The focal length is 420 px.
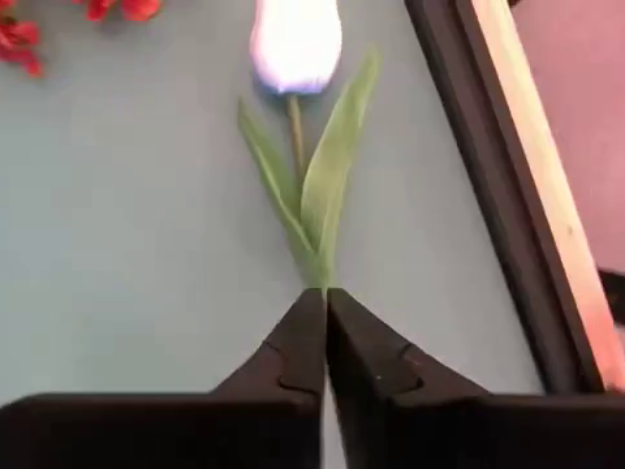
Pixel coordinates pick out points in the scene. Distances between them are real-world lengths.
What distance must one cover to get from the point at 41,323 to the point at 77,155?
0.08m

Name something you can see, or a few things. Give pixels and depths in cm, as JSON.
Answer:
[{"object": "white tulip", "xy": [297, 47], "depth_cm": 15.9}]

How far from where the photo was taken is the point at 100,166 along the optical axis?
182 millimetres

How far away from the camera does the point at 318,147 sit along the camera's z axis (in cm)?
17.6

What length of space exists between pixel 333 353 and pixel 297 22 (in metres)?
0.13

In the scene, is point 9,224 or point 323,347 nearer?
point 323,347

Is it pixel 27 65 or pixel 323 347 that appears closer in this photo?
pixel 323 347

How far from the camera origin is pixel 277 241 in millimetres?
190

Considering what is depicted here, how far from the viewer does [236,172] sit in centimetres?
18.7

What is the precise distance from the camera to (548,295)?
0.619 feet

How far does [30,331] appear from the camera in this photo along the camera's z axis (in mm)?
182

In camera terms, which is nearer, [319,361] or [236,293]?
[319,361]

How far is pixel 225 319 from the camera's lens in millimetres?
189

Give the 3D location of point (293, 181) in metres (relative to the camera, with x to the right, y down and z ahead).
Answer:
(-0.009, -0.023, 0.187)

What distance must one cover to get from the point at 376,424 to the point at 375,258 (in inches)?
5.21

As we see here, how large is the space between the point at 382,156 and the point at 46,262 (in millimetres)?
159

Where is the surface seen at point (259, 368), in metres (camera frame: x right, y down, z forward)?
(-0.008, 0.021, 0.064)

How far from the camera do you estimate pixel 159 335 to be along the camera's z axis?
18.7 centimetres
